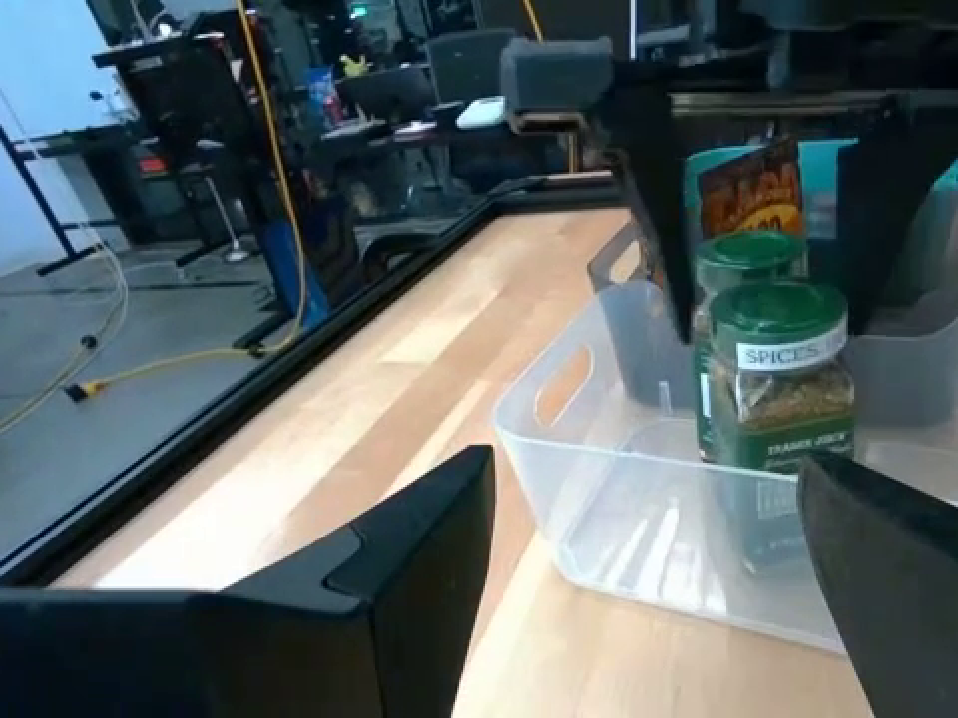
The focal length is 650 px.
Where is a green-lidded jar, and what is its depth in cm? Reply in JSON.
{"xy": [781, 387], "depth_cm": 21.7}
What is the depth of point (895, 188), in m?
0.22
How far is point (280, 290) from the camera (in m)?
2.99
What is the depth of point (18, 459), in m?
2.44
